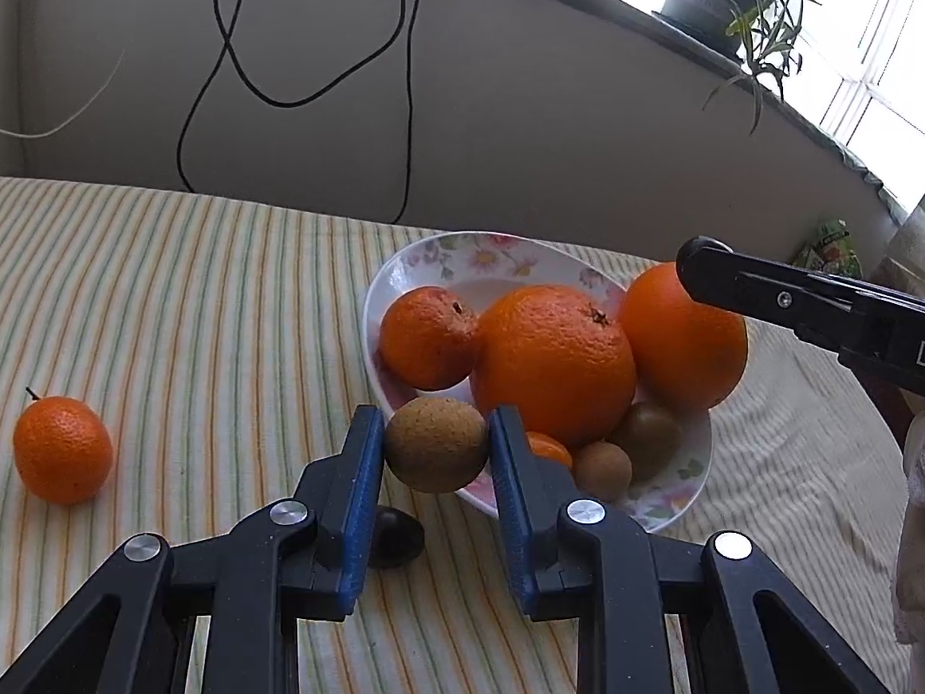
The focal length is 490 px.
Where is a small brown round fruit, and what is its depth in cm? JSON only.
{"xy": [435, 438], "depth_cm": 10.0}
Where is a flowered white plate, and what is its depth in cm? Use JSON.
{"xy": [479, 265], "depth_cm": 25.7}
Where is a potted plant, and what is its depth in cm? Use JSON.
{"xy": [714, 5], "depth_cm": 44.8}
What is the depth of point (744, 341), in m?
0.188
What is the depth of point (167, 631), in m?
0.051
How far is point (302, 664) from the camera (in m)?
0.112
